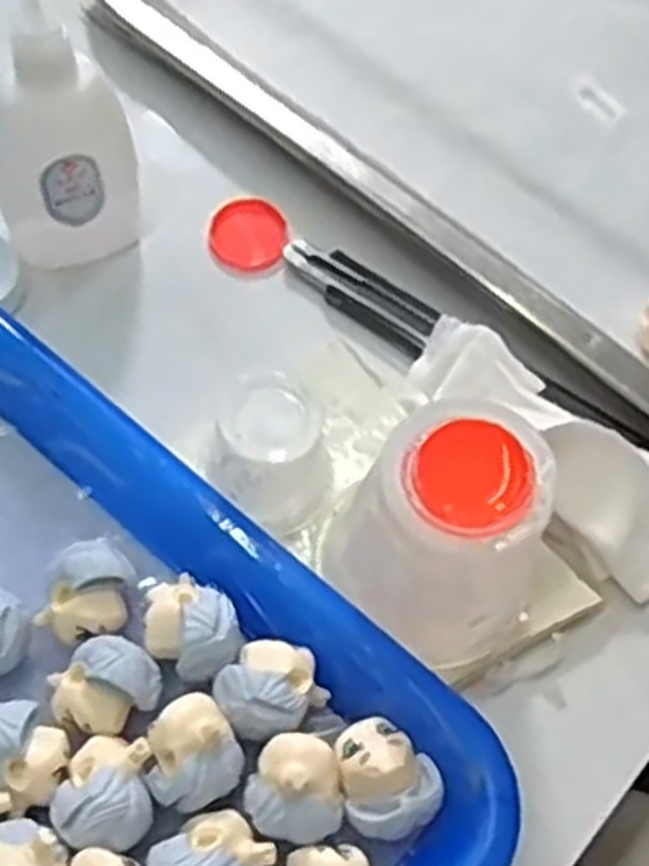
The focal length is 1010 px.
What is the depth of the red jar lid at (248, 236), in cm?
33.0
